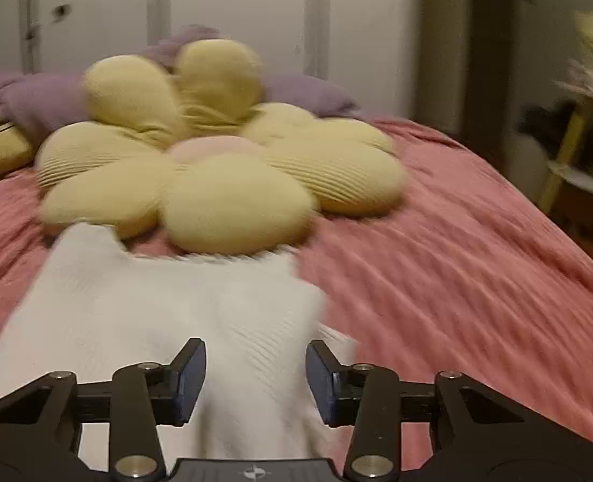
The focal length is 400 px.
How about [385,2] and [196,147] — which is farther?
[385,2]

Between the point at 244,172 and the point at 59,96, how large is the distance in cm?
47.8

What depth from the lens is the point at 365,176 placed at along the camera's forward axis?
444mm

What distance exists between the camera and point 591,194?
152.7cm

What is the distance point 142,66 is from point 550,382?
2.211ft

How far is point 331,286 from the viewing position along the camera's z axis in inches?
12.65

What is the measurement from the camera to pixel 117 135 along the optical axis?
52.7 cm

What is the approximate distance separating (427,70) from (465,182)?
3.396 m

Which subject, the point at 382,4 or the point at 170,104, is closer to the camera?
the point at 170,104

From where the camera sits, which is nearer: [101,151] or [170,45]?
[101,151]

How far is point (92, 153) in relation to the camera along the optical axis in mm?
495

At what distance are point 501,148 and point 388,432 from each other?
10.841 ft

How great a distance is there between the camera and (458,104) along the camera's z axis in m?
3.557

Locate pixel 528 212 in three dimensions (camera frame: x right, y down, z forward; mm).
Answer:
(328, -41, 495)

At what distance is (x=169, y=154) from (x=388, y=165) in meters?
0.307

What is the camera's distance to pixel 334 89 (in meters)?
1.109

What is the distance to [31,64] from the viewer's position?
176.4 centimetres

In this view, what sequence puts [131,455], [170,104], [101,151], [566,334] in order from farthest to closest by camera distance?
1. [170,104]
2. [101,151]
3. [566,334]
4. [131,455]

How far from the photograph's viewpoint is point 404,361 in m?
0.249

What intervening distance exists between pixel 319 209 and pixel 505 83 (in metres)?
3.016

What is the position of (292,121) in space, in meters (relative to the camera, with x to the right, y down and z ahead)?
(-0.004, -0.212, 0.695)

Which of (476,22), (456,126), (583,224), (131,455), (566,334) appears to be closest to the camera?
(131,455)

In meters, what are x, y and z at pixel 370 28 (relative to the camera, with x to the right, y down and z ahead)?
(0.395, -1.063, 1.797)
